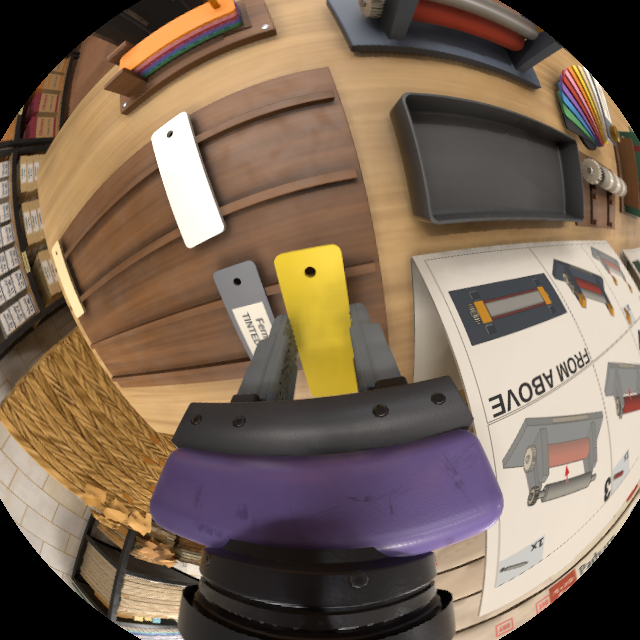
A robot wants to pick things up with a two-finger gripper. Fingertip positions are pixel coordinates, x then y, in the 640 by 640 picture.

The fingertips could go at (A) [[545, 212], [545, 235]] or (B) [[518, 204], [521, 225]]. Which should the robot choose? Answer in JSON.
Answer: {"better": "B", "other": "off_balance"}

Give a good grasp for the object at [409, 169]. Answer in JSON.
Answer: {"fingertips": [[516, 202], [518, 228]]}

